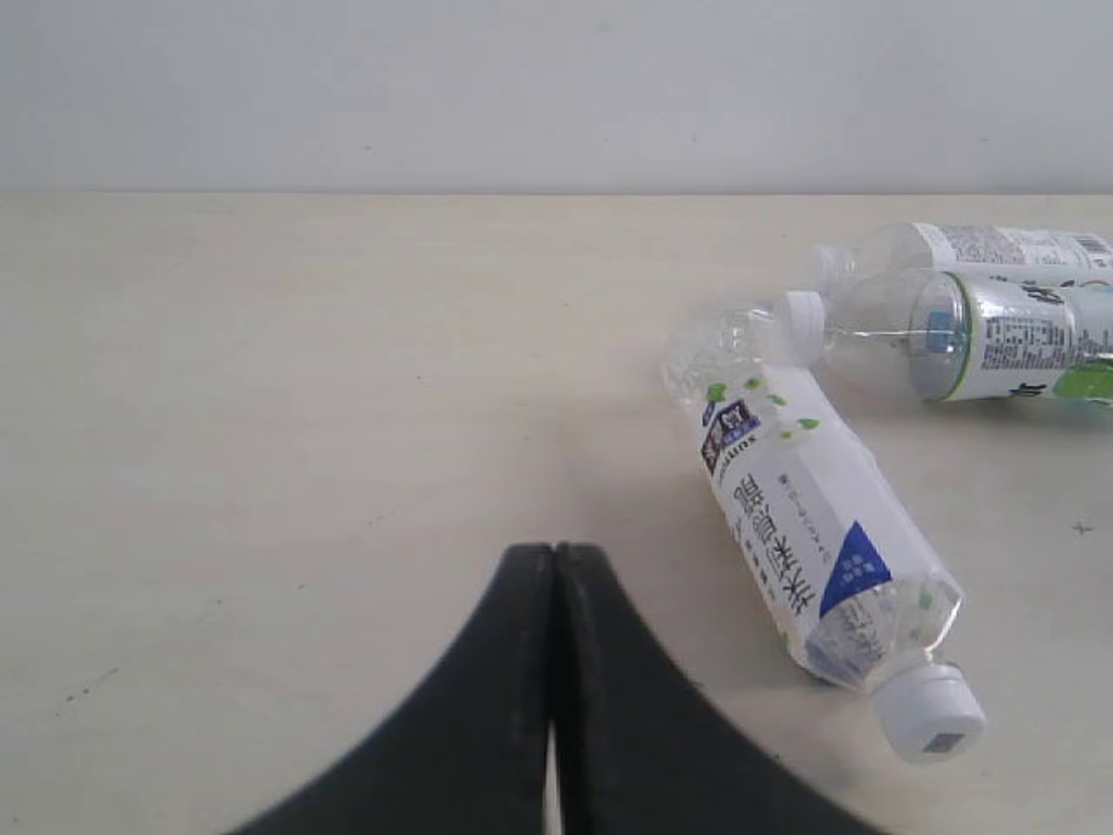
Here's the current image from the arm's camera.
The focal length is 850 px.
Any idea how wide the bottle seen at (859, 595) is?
About 0.062 m.
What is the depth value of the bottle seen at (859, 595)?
About 0.298 m.
